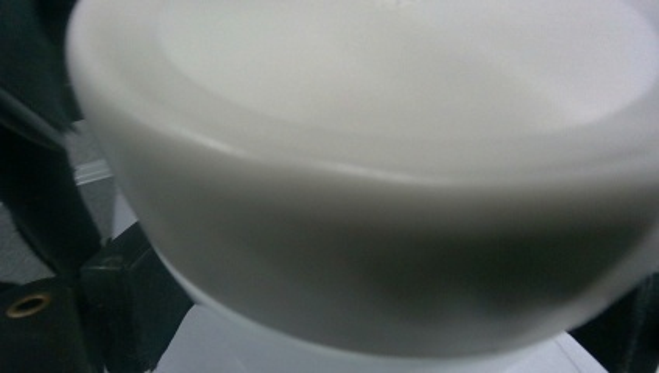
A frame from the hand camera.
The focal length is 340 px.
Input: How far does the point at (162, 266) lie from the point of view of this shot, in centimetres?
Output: Roughly 7.0 cm.
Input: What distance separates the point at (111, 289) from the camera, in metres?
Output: About 0.058 m.
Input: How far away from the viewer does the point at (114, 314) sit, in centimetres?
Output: Estimated at 5.9 cm.
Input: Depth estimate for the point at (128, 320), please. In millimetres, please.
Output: Roughly 60 mm.
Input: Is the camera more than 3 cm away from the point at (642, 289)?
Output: Yes.
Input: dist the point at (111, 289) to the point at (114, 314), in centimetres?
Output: 0.5 cm or so.
